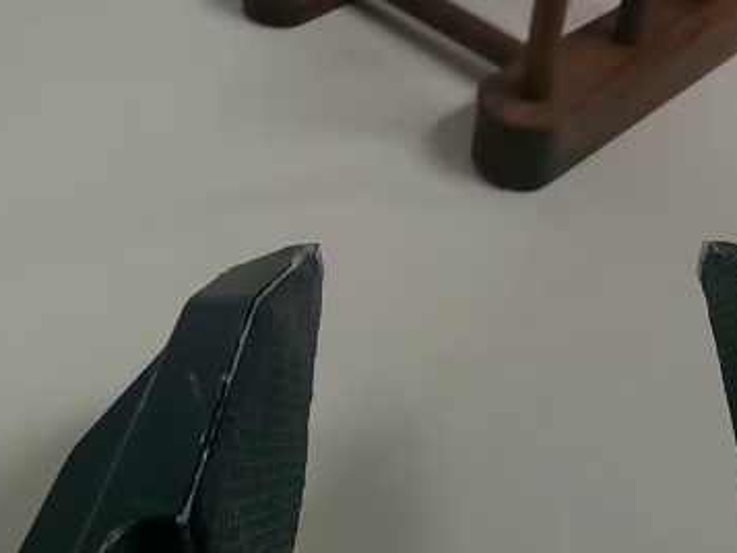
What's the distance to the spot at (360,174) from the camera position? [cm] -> 19.9 cm
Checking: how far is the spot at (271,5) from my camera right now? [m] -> 0.233 m
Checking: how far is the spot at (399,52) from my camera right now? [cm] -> 23.3 cm
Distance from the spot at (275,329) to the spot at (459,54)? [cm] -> 16.7 cm
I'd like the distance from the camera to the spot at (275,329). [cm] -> 8.4 cm
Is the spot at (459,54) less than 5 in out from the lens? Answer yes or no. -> no
